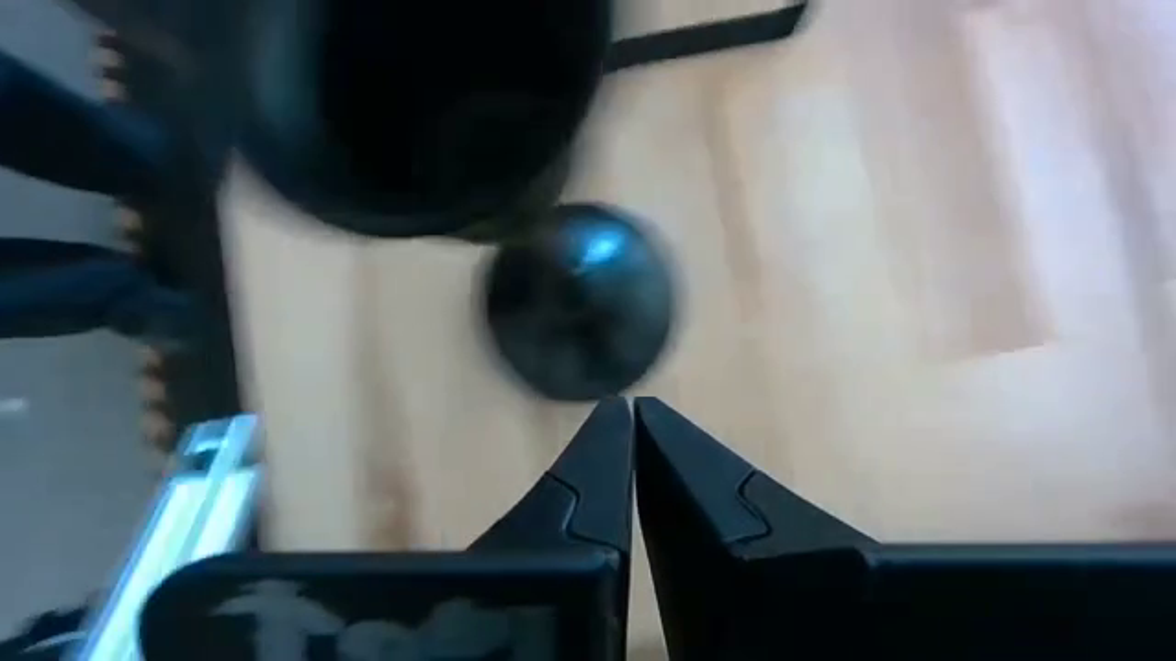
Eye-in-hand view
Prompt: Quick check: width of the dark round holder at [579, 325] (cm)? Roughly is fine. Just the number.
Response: 7

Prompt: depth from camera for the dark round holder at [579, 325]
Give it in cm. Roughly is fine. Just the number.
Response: 19

